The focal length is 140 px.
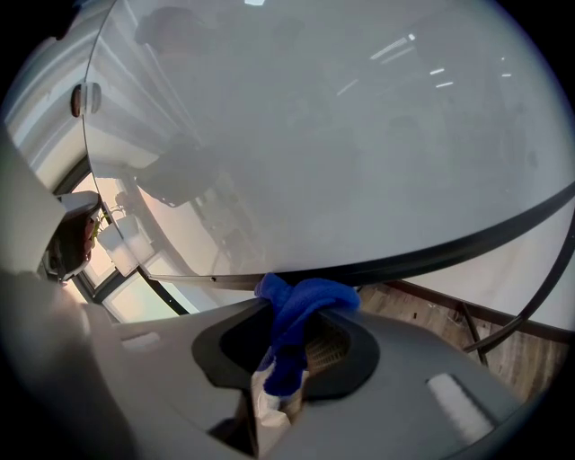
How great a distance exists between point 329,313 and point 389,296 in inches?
41.28

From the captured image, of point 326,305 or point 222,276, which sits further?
point 222,276

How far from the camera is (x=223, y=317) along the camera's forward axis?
0.210 feet

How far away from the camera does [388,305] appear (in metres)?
0.733

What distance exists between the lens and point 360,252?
2.97 inches

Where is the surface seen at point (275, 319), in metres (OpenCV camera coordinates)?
(-0.009, 0.068, 0.093)

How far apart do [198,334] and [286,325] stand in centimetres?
6.4

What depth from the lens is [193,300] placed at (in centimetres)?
61.4

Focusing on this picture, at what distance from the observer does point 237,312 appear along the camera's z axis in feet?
0.237

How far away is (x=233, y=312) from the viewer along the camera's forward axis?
7.2 cm

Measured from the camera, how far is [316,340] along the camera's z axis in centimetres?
8.0

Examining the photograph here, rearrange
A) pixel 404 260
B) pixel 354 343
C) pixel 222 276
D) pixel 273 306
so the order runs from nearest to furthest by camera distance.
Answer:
pixel 354 343, pixel 404 260, pixel 273 306, pixel 222 276

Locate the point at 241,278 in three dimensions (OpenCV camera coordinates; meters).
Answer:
(-0.044, 0.045, 0.121)

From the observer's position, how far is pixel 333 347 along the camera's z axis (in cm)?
6.2

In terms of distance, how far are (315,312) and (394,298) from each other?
3.454 ft

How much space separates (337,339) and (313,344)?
0.120 feet

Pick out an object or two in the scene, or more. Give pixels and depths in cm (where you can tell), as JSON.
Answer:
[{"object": "whiteboard", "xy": [341, 135]}, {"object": "blue cloth", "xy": [304, 304], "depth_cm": 8.6}]

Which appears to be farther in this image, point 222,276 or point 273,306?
point 222,276
